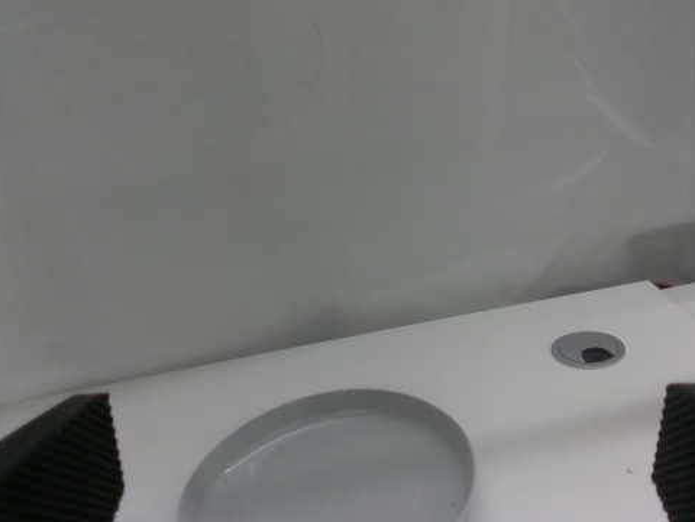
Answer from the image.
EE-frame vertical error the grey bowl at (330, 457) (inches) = down: 8.3
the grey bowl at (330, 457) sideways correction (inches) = left: 1.2
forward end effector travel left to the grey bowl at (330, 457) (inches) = 11.1
